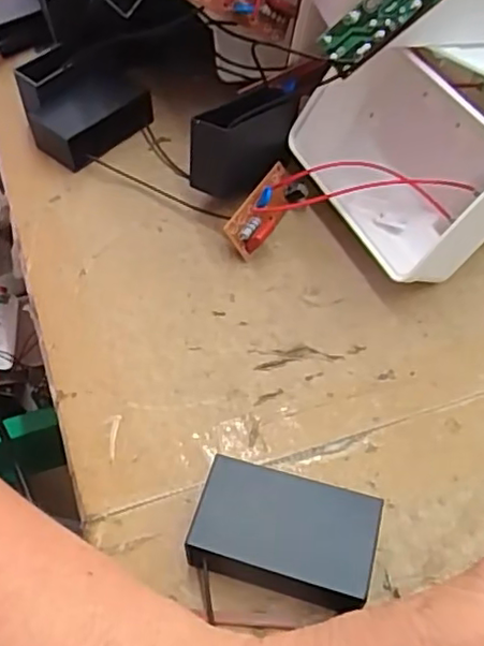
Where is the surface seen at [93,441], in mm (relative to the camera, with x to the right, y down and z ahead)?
(-49, 39, 213)

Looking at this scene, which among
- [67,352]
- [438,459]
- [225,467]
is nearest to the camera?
[225,467]

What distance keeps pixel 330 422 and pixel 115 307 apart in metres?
0.090

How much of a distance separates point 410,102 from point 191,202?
9.4 cm

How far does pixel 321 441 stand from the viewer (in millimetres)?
213

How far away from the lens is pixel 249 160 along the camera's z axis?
0.942 feet

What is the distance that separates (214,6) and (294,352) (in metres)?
0.139

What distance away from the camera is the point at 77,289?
0.252 meters

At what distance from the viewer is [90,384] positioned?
225 mm

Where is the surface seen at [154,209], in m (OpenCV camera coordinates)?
(-0.037, -0.047, 0.279)

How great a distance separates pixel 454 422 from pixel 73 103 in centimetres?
20.7

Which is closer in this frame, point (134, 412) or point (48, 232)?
point (134, 412)

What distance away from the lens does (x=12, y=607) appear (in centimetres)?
13.4

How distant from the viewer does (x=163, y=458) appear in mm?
208

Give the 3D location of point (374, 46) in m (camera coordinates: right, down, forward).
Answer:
(0.041, -0.087, 0.217)

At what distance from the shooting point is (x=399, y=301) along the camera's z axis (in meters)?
0.248

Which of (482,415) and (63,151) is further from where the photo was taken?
(63,151)

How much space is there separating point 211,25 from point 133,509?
0.198 m

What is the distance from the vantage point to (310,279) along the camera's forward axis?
0.253 meters

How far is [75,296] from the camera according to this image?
0.250 metres

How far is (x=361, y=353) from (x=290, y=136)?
0.102 m

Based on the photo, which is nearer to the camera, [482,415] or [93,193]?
[482,415]

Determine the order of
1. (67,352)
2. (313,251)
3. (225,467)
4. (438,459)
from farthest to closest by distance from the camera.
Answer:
(313,251)
(67,352)
(438,459)
(225,467)
